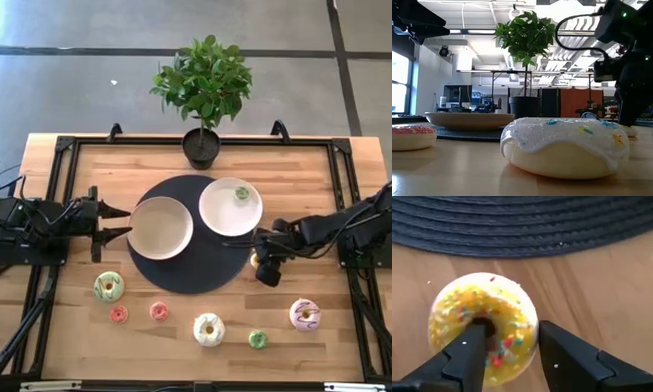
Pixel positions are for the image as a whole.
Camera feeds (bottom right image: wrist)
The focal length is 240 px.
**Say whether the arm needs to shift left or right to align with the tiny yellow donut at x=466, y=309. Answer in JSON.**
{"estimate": "left"}

